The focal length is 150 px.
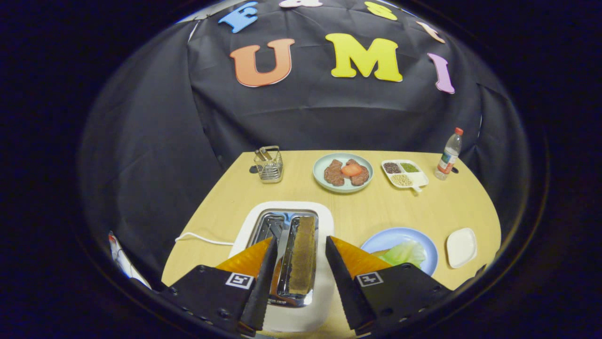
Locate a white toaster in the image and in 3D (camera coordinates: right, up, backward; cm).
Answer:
[324,221], at (2.4, -6.8, -17.8)

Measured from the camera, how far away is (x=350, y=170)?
491 mm

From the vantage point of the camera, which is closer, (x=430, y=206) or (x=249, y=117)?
(x=430, y=206)

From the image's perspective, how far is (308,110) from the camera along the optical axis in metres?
0.664

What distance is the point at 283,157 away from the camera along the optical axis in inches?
25.83

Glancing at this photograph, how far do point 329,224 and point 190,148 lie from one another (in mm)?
799

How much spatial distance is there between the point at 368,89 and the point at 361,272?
0.778m

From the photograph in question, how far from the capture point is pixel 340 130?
710 millimetres

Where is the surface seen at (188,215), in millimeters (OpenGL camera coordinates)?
(-659, -277, -631)

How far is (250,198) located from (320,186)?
22.2cm

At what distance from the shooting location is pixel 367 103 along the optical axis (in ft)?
2.017

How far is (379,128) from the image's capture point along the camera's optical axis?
0.679m

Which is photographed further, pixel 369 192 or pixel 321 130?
pixel 321 130

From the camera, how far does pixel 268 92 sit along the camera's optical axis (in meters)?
0.604

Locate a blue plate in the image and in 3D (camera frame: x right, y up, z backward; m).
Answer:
(400,235), at (0.219, -0.166, -0.270)

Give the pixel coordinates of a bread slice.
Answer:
[303, 254]

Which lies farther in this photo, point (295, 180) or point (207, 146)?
point (207, 146)

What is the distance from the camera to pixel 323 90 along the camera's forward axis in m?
0.601

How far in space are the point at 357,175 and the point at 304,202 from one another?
0.322 m

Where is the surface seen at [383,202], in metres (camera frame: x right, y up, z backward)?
(0.226, -0.098, -0.391)
